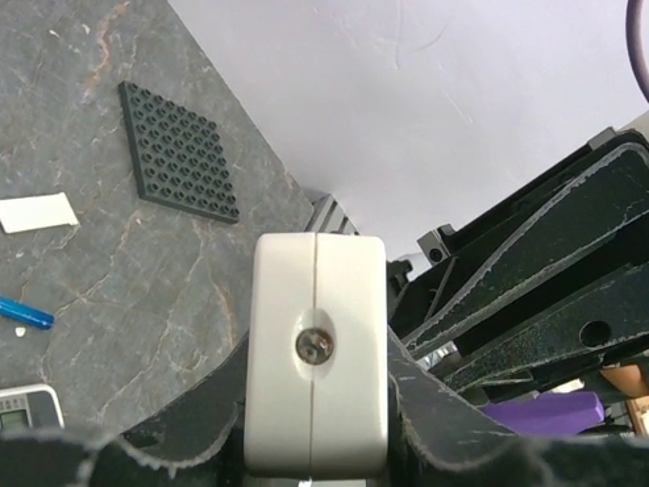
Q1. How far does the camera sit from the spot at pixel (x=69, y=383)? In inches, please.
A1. 14.8 inches.

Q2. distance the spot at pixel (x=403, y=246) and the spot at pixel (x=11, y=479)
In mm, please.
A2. 856 millimetres.

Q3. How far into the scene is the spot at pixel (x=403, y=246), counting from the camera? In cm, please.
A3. 87.8 centimetres.

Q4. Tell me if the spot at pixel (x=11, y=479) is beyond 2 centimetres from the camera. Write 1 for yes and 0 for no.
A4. 1

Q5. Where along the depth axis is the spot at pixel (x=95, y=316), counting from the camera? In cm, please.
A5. 41.5 centimetres.

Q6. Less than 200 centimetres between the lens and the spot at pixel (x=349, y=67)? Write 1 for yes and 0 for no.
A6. 1

